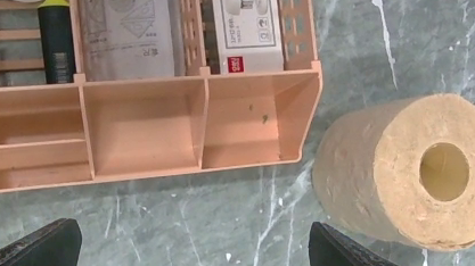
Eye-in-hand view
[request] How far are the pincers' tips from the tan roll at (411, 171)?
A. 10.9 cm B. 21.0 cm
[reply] B.
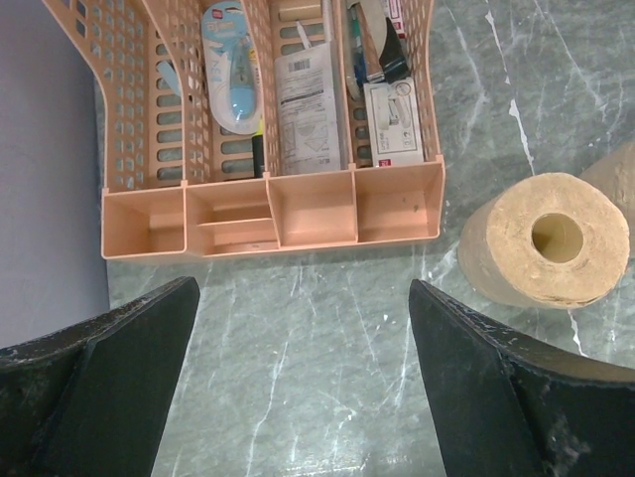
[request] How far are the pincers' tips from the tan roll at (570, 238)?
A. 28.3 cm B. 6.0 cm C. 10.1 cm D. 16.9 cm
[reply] A.
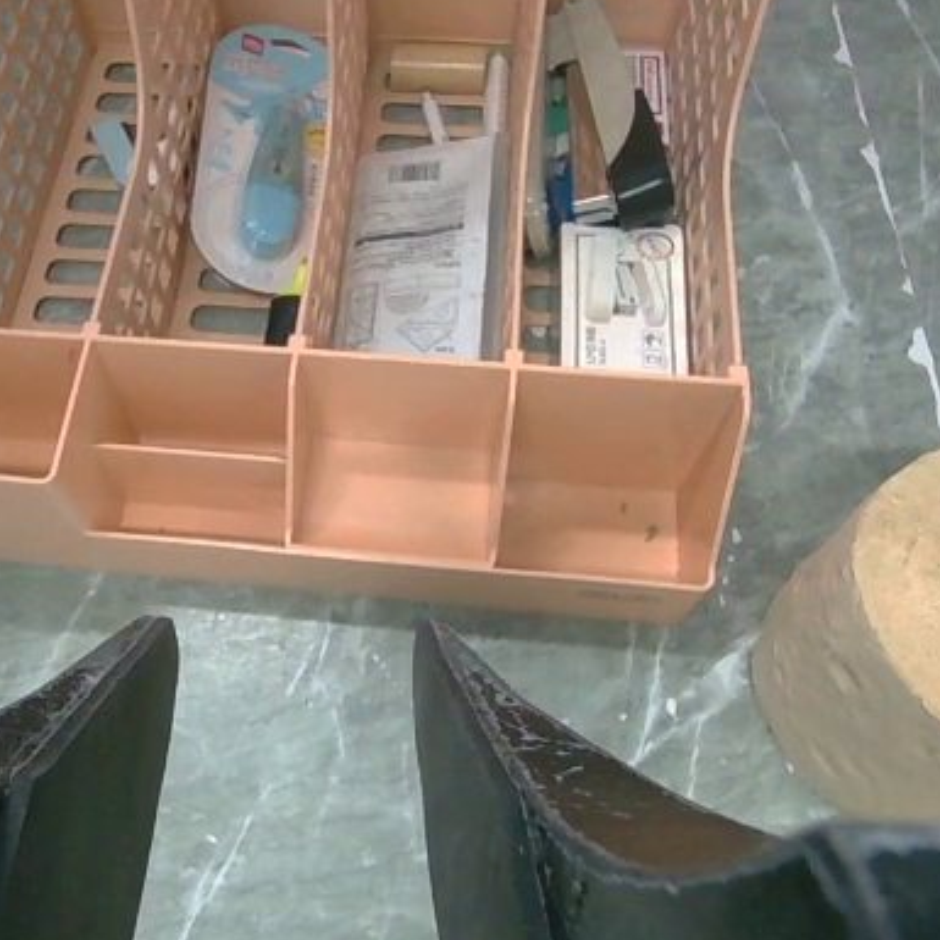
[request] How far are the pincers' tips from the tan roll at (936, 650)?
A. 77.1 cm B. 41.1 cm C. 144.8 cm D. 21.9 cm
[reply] D.
